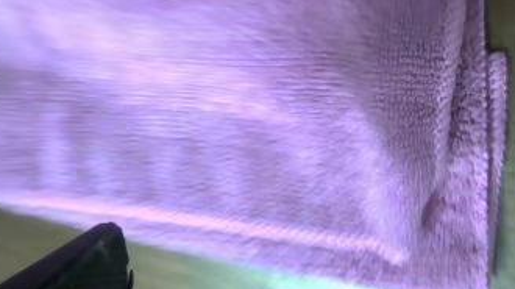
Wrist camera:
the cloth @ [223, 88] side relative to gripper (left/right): left
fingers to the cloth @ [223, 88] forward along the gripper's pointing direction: 0.086 metres
